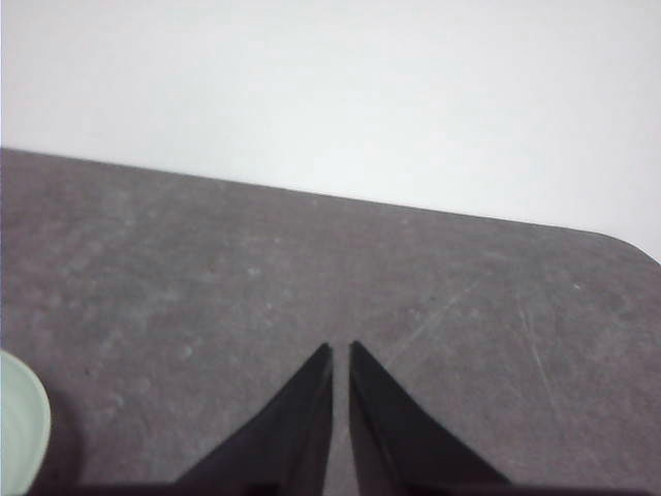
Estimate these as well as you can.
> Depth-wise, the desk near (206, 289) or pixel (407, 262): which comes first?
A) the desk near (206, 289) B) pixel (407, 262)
A)
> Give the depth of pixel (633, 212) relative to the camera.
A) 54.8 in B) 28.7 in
B)
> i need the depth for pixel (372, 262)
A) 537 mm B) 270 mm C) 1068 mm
A)
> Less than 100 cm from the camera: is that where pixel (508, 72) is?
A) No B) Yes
B)
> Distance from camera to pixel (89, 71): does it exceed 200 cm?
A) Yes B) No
B)
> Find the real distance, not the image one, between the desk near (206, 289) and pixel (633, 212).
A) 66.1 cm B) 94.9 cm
A)
